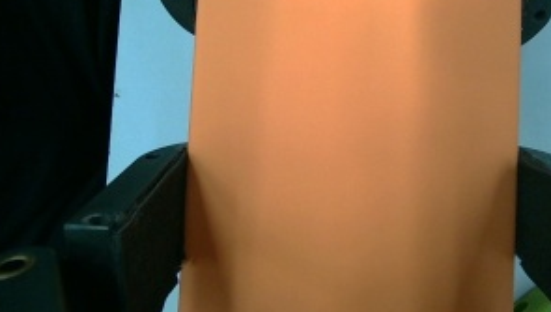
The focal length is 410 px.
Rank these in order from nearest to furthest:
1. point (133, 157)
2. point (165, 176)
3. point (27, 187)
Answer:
point (165, 176) → point (133, 157) → point (27, 187)

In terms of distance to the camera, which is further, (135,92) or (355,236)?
(135,92)

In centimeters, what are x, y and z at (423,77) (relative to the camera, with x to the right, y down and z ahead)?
(2.9, -1.5, 7.7)

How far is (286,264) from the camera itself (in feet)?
0.260

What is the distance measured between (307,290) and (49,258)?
44 millimetres

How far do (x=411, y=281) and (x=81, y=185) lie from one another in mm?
234

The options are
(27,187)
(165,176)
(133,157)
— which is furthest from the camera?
(27,187)

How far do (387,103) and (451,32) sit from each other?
0.019 meters

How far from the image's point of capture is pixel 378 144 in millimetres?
78

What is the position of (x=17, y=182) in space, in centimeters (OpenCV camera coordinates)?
(-14.6, 1.5, 24.4)

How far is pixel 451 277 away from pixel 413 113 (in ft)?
0.107

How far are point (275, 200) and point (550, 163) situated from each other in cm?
5.2

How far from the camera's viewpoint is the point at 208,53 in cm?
8.1

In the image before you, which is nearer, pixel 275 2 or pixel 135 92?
pixel 275 2

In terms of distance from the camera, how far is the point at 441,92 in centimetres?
7.7

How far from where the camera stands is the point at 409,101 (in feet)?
0.253

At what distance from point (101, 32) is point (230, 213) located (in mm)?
223

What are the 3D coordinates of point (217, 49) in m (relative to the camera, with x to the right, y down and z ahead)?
(-0.011, -0.021, 0.080)

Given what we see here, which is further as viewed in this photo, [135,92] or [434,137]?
[135,92]

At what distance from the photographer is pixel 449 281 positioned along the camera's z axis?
77 millimetres

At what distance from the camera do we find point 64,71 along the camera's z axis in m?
0.252

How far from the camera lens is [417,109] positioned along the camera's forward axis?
0.253 feet

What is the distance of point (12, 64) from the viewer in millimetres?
239
